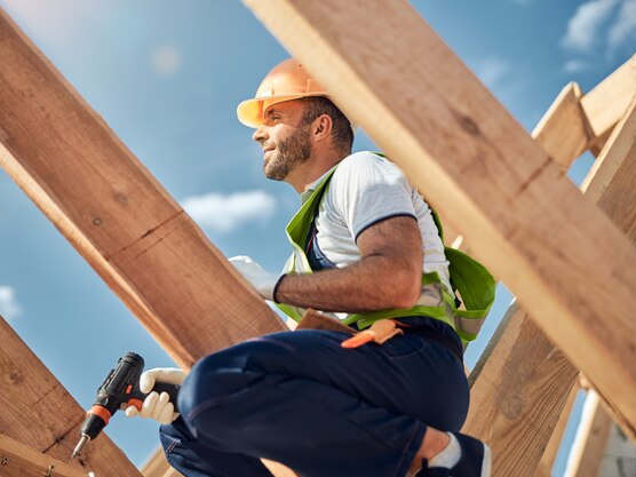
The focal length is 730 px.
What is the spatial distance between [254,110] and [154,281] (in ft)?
4.95

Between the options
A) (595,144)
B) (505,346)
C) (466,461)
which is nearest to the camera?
(466,461)

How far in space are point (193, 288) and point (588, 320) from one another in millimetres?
861

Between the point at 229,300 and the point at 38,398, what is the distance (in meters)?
1.49

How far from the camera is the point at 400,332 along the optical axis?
1783 mm

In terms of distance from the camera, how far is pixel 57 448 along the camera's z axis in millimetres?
2772

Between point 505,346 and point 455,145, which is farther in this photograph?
point 505,346

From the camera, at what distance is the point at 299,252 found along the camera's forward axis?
211cm

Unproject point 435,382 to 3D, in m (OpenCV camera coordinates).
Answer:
(0.28, 0.35, 1.76)

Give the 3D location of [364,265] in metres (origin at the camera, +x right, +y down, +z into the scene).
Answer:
(0.11, 0.06, 1.73)

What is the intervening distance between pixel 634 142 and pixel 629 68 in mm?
515

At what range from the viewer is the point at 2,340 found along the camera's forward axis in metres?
2.88

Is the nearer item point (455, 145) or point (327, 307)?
point (455, 145)

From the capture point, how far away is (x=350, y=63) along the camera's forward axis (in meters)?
1.27

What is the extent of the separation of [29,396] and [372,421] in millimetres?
1750

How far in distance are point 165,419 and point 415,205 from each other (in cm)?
96

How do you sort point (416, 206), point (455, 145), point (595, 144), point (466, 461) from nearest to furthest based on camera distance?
point (455, 145)
point (466, 461)
point (416, 206)
point (595, 144)

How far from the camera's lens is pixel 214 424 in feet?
5.10

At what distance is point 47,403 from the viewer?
282 cm

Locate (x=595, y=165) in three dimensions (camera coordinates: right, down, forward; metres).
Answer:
(1.06, -0.28, 2.81)

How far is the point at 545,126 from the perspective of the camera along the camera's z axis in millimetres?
3485

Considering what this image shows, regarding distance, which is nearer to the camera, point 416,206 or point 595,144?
point 416,206

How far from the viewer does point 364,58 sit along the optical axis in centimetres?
128
